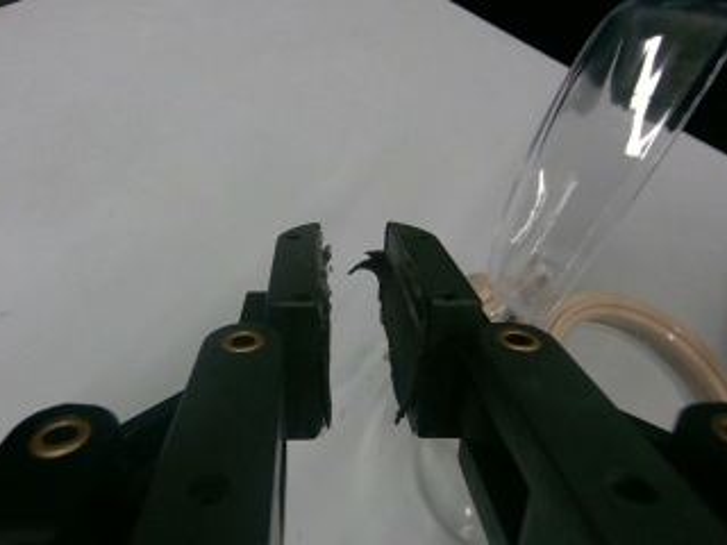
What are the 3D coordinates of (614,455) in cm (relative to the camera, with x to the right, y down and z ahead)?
(2.8, 2.0, 5.7)

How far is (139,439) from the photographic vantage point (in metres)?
0.064

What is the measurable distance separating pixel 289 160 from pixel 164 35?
0.138 meters

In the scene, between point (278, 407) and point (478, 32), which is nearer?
point (278, 407)

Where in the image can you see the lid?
(621,126)

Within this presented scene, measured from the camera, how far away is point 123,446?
0.196ft

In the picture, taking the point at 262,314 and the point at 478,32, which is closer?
the point at 262,314

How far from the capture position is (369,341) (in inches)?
9.79

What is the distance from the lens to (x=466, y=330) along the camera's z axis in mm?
83

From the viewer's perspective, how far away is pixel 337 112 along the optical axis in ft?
1.121

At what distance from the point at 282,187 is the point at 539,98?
26.0cm

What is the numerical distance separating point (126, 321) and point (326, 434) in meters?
0.103

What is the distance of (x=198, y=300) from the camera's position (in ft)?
0.756

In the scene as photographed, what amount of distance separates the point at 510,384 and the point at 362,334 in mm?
183

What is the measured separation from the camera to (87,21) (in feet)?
1.039

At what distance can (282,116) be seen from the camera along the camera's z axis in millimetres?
322

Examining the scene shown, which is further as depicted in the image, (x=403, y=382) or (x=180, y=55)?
(x=180, y=55)

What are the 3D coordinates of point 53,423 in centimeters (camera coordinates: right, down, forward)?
(-3.9, 1.9, 5.8)
